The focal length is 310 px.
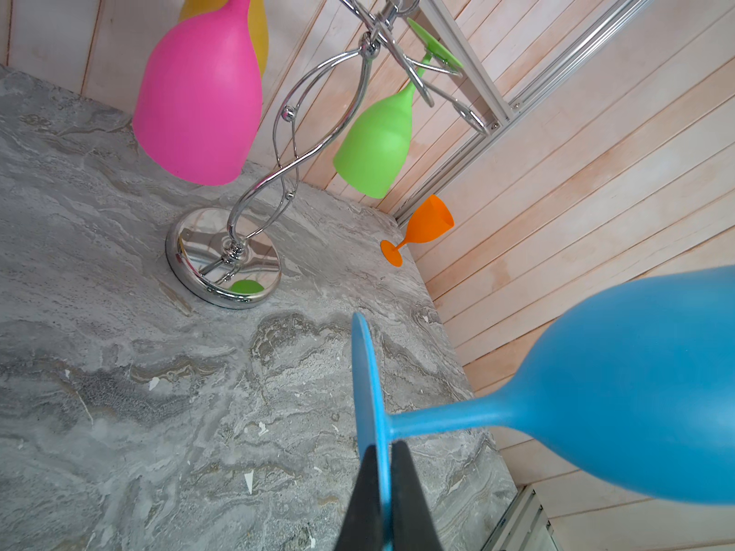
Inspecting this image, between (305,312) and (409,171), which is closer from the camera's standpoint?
(305,312)

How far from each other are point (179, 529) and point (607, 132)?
0.913 m

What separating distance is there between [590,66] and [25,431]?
3.339 ft

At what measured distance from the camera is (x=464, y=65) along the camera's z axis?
0.584 metres

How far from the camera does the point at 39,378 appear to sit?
26.4cm

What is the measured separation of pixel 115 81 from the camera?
1.489 ft

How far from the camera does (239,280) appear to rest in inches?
16.38

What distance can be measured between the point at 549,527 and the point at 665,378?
2.695 feet

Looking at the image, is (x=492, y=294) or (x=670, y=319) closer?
(x=670, y=319)

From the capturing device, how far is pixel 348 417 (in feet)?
1.440

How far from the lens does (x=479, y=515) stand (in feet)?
1.685

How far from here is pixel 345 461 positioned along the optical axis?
1.317ft

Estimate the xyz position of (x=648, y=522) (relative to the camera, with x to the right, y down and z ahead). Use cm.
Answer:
(54.1, 44.2, 54.6)

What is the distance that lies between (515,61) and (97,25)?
0.716 metres

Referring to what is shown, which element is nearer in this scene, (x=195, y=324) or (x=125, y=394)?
(x=125, y=394)

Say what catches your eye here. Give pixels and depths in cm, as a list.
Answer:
- chrome rack (223, 259): 41.2 cm

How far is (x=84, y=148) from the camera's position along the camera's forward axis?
394mm

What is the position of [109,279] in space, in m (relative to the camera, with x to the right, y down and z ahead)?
(-0.265, 0.004, 0.335)
